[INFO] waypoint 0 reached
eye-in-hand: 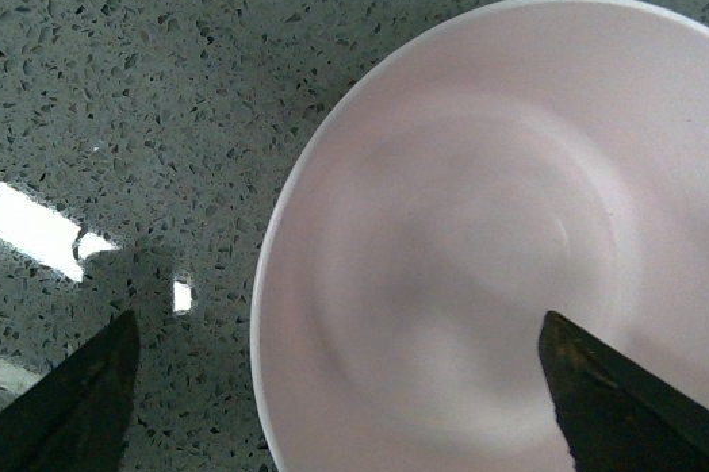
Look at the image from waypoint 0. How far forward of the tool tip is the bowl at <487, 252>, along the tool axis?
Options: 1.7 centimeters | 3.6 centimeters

3.6 centimeters

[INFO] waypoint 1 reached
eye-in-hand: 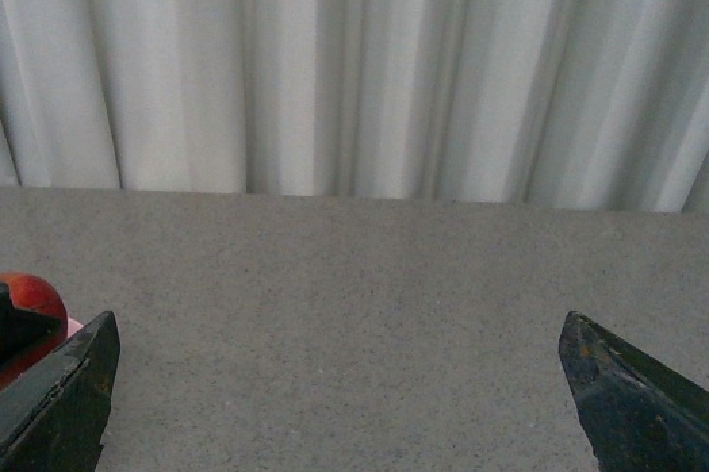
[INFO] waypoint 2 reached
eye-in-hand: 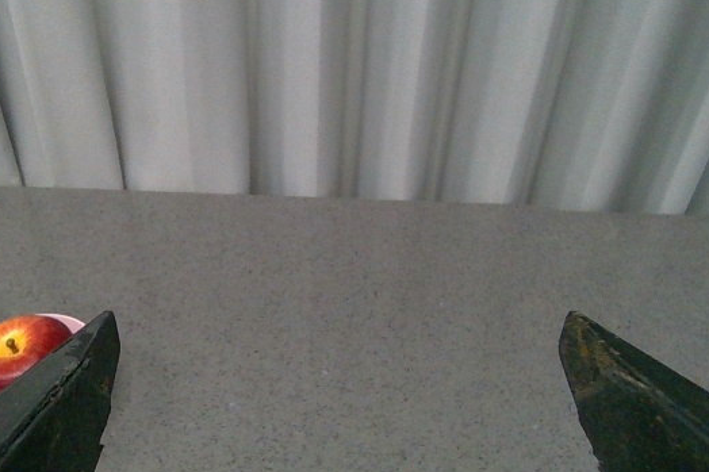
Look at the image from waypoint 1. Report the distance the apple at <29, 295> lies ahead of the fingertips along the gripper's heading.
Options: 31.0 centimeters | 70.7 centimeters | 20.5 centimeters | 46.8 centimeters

20.5 centimeters

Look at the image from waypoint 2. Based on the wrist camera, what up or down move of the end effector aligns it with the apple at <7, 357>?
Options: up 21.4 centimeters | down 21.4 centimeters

down 21.4 centimeters

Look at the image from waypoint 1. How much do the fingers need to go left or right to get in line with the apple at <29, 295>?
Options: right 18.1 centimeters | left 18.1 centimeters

left 18.1 centimeters

